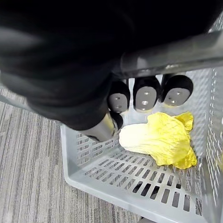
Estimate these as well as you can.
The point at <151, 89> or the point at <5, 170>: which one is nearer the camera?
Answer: The point at <151, 89>
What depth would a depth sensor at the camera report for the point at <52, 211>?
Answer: 58.6 cm
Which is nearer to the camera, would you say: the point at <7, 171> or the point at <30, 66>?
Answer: The point at <30, 66>
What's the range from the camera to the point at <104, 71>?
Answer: 6.2 cm
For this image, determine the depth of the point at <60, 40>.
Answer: 4.7 cm
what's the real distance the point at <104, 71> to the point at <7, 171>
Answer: 89.6 cm
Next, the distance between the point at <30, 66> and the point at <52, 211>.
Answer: 72.7 cm
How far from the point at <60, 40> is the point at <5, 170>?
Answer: 90.8 cm
